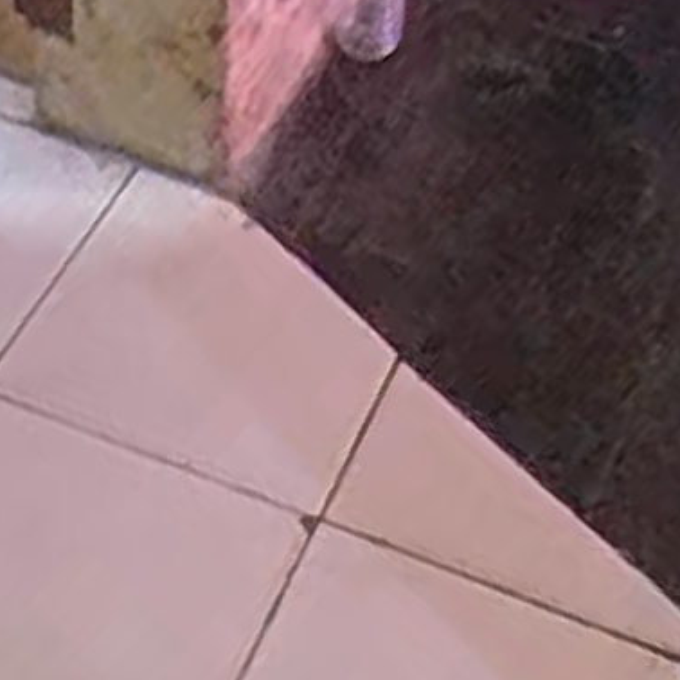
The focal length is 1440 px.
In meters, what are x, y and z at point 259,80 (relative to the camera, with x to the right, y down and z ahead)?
(-0.073, -0.231, 1.326)

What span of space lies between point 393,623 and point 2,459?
13.46 inches

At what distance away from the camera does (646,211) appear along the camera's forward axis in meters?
1.294

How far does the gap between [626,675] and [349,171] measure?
28.20 inches

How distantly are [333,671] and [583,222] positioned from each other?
1.760 feet

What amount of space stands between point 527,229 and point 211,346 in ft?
1.170

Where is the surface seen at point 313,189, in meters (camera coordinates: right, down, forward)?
(-0.029, -0.161, 1.594)

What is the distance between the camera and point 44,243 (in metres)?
1.297

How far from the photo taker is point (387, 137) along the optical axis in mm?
1541

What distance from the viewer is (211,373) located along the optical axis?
1.221m

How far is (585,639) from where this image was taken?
1.048 m

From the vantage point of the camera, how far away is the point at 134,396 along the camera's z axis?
1.192m

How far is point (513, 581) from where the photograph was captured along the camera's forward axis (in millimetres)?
1075

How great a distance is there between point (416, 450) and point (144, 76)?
42.3cm

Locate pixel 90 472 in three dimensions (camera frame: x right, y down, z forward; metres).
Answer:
(-0.197, 0.104, 1.127)

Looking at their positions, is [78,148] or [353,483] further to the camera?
[78,148]

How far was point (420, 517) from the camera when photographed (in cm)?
110.6

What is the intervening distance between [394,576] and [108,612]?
21.5 centimetres

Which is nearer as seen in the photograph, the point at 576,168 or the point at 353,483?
the point at 353,483

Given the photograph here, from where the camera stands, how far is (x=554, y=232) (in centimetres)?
138.9
